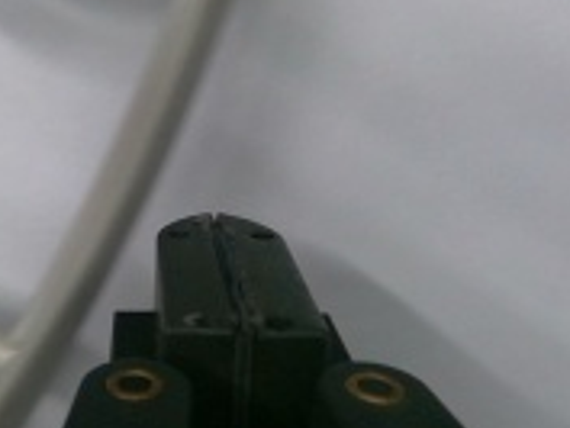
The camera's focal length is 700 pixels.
farthest of the point at (x=20, y=416) and the point at (x=288, y=37) = the point at (x=288, y=37)
the point at (x=391, y=156) camera depth = 13.4 cm
the point at (x=198, y=362) depth (from camera) = 7.4 cm
the point at (x=4, y=426) depth value = 11.3 cm
